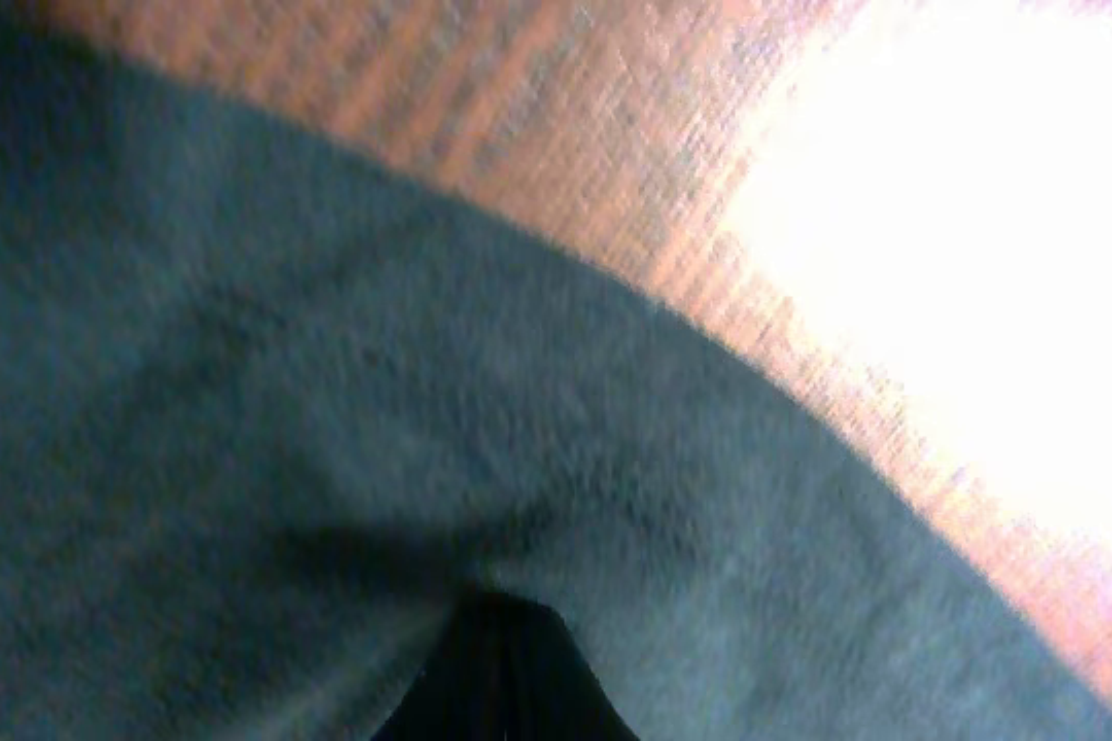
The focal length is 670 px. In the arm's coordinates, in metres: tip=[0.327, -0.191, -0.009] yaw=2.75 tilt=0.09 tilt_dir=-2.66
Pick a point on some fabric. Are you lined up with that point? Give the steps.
Fabric: pixel (258, 404)
Going straight down, the gripper lands at: (500, 597)
Offset right in the image ≈ -0.030 m
Offset up in the image ≈ 0.032 m
Image right, in the arm's axes = (cos(yaw), sin(yaw)) = (cos(2.75), sin(2.75)) = (-0.924, 0.382)
Image up, in the arm's axes = (-sin(yaw), cos(yaw)) = (-0.382, -0.924)
Move = offset right * image right + offset up * image up = -0.030 * (-0.924, 0.382) + 0.032 * (-0.382, -0.924) = (0.015, -0.041) m
Goal = tip + move = (0.327, -0.191) + (0.015, -0.041) = (0.342, -0.232) m
Distance to move = sqrt(0.015^2 + (-0.041)^2) = 0.044 m
Lined up (within 0.02 m)? 0.044 >= 0.02, so no
